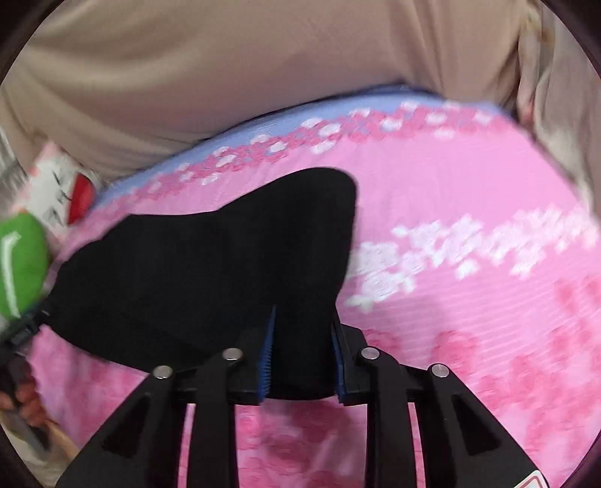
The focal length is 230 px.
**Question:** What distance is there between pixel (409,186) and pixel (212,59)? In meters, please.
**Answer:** ~0.372 m

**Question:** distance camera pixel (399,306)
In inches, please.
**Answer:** ~5.1 in

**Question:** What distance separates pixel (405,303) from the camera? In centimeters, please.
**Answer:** ~12.9 cm

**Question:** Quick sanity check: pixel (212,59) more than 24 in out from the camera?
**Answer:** no

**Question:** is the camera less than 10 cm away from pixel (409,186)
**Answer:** no

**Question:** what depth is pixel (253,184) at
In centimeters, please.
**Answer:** ~27.6 cm

